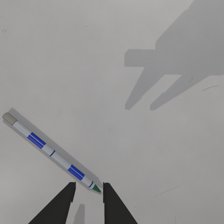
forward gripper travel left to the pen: 58 mm.
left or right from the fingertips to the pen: Left.
